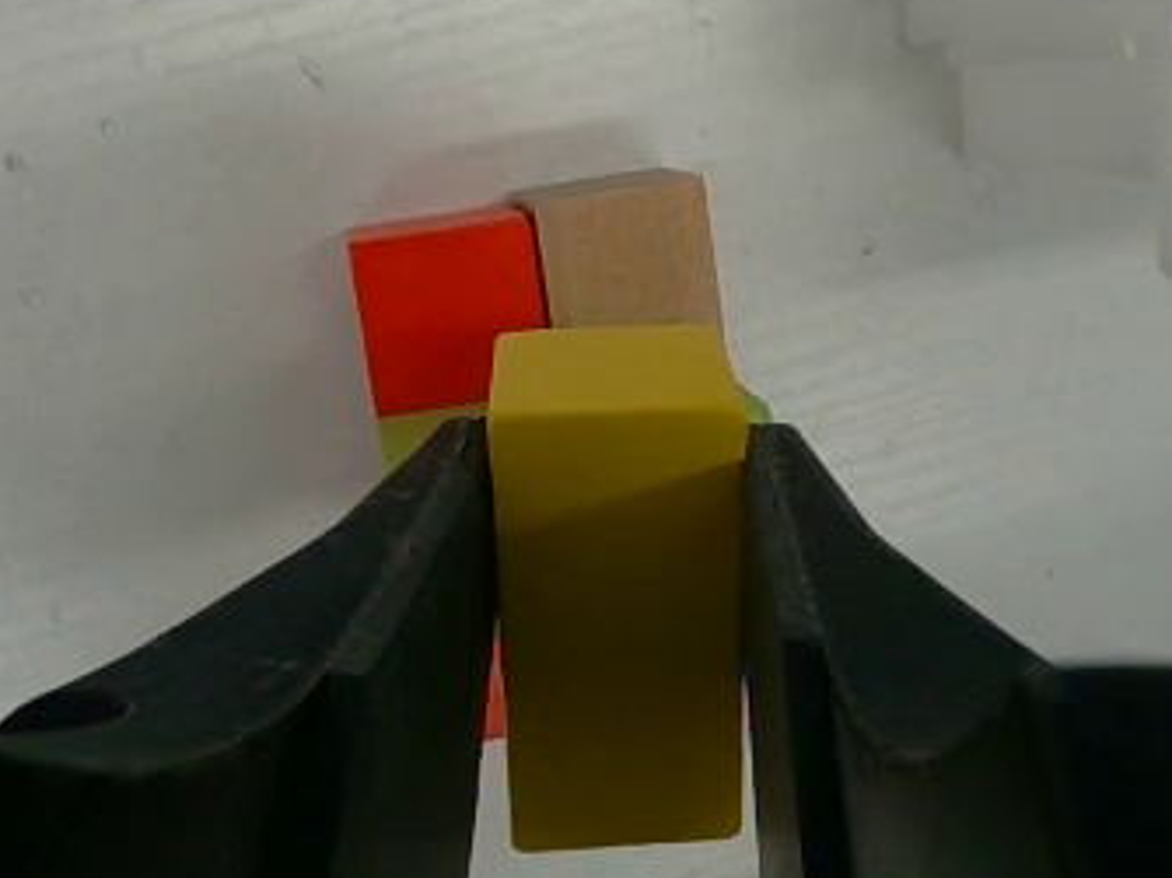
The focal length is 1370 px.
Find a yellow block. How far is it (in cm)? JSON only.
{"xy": [617, 425], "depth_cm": 13.1}
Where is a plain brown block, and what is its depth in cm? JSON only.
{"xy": [627, 250], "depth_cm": 20.2}
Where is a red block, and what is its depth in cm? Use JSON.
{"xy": [456, 281], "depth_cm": 19.7}
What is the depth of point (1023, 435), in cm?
25.3
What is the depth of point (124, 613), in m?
0.214
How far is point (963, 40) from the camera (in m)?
0.231
